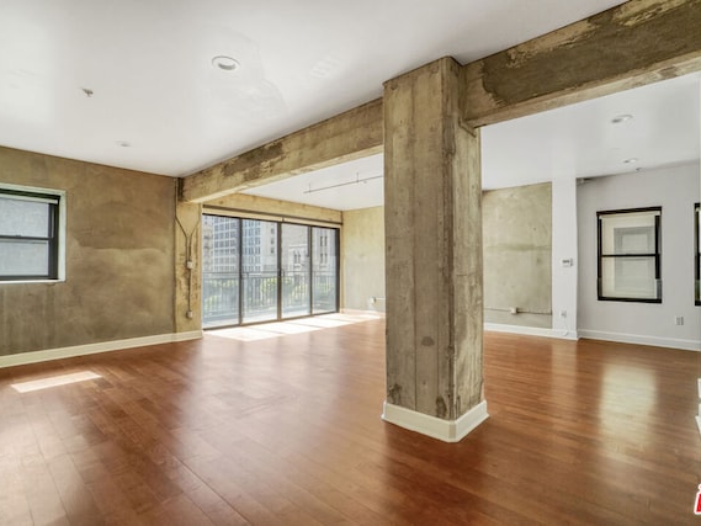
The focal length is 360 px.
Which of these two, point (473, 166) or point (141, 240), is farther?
point (141, 240)

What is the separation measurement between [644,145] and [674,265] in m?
2.18

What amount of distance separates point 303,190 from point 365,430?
5565 mm

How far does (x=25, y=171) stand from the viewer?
485 centimetres

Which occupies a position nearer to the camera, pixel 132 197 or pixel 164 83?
pixel 164 83

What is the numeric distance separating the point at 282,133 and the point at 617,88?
10.4 ft

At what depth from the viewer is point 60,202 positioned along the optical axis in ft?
17.2

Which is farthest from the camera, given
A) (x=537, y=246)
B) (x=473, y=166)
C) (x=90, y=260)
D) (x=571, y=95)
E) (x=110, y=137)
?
(x=537, y=246)

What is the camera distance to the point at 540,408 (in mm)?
3141

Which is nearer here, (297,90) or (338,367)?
(297,90)

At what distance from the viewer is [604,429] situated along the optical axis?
2.73m

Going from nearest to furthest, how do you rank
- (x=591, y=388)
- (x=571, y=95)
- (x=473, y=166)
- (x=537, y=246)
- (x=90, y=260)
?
(x=571, y=95)
(x=473, y=166)
(x=591, y=388)
(x=90, y=260)
(x=537, y=246)

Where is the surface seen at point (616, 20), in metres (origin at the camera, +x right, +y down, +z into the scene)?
(1.59, -1.45, 2.12)

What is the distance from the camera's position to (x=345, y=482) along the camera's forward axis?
211 centimetres

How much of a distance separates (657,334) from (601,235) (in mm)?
1757

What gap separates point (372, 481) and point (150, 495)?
1230 millimetres

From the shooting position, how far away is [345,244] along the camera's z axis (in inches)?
399

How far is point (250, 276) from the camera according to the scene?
8.04 m

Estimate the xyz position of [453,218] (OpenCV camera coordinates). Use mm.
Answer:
(748, -320, 2592)

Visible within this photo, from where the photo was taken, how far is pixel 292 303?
9.02 metres

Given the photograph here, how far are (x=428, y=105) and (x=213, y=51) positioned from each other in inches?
62.6

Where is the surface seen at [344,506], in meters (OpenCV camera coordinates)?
(-0.03, 1.28, 1.90)

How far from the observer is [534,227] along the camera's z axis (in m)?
6.61
